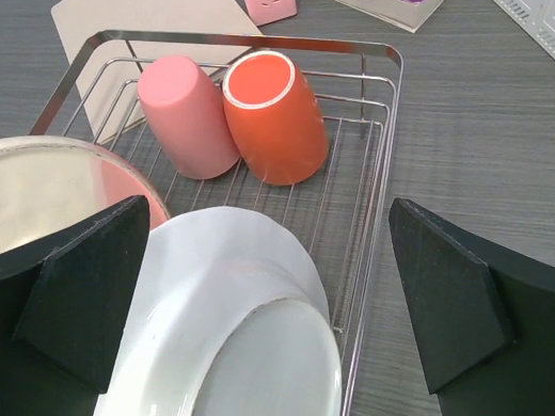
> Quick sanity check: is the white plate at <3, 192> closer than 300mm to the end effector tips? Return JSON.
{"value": true}
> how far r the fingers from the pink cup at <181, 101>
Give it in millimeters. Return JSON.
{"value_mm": 198}
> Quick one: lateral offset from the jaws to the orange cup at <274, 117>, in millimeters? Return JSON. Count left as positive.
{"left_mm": -2}
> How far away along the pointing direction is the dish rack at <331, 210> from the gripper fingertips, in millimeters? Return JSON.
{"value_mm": 132}
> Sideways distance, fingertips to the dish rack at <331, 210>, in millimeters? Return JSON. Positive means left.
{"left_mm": -55}
